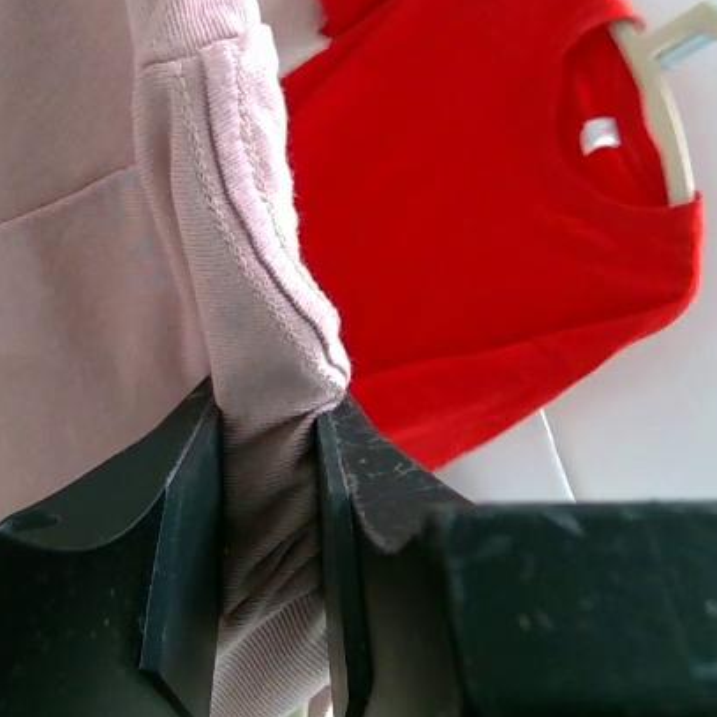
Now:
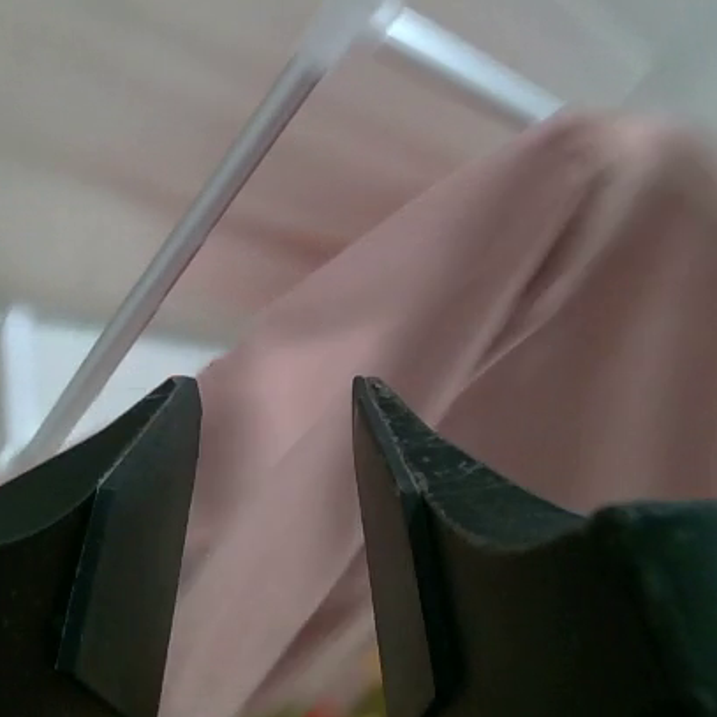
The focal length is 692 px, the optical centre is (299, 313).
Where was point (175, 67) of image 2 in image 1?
out of view
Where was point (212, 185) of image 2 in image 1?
out of view
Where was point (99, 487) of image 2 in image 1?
on the gripper
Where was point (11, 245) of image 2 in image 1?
out of view
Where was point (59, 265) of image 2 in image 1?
out of view
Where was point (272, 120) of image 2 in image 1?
out of view
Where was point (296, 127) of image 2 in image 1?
out of view
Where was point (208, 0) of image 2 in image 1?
out of view
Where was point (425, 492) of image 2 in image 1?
on the gripper
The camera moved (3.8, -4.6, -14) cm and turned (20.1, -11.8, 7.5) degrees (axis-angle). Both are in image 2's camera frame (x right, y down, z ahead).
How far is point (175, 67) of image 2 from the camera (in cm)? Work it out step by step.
Match in image 1: out of view, so can't triangulate
Depth by eye ≈ 60.0 cm
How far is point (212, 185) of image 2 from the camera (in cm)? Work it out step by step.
Match in image 1: out of view, so can't triangulate
Depth by eye ≈ 42.0 cm
